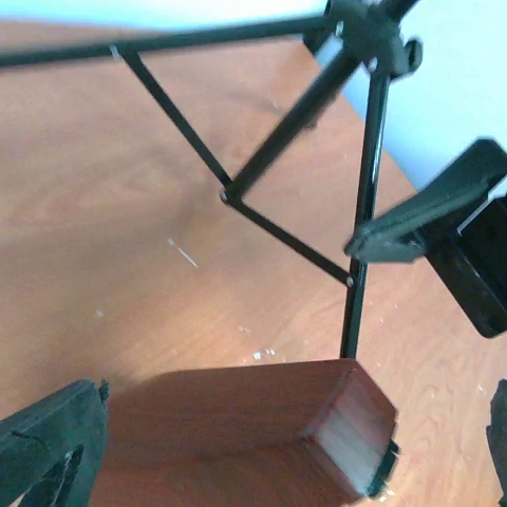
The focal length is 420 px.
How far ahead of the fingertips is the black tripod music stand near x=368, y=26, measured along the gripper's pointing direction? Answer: The approach-axis offset between the TCP and the black tripod music stand near x=368, y=26 is 220 mm.
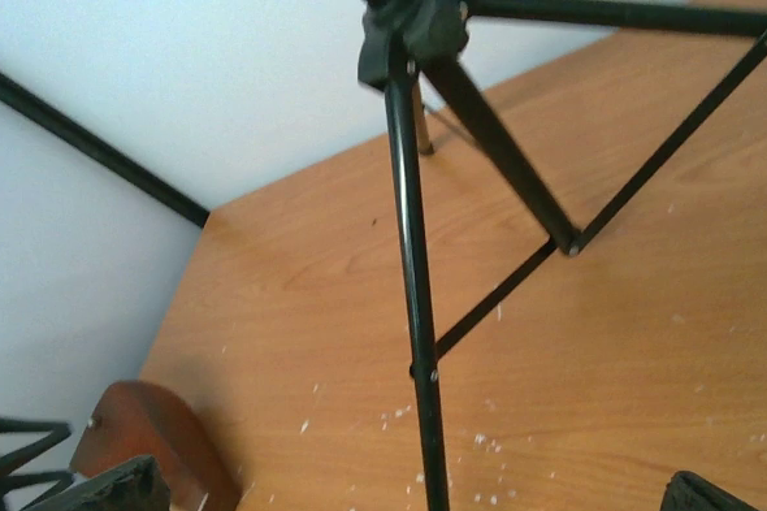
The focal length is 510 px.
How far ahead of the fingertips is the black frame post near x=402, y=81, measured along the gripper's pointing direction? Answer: The approach-axis offset between the TCP and the black frame post near x=402, y=81 is 174 mm.
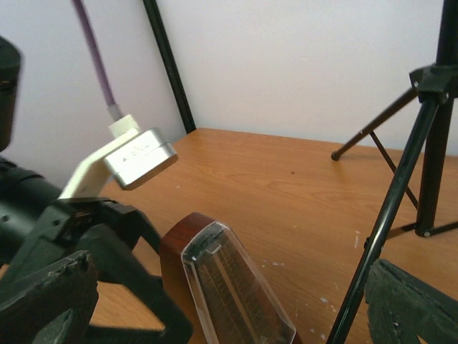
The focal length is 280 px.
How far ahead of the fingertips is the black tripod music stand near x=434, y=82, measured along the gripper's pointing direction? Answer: The approach-axis offset between the TCP and the black tripod music stand near x=434, y=82 is 185 mm.
